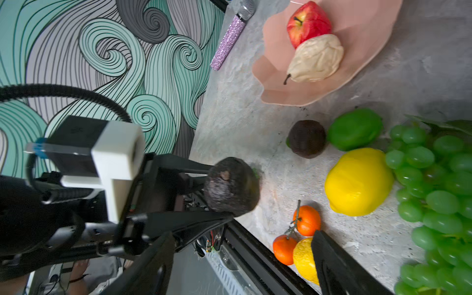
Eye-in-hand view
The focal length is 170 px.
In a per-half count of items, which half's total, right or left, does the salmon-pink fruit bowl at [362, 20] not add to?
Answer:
Left
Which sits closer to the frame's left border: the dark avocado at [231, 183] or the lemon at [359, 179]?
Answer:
The dark avocado
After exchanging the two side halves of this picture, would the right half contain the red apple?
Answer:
No
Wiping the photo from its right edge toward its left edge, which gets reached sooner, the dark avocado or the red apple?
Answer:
The red apple
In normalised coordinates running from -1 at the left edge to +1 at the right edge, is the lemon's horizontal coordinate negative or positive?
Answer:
Positive
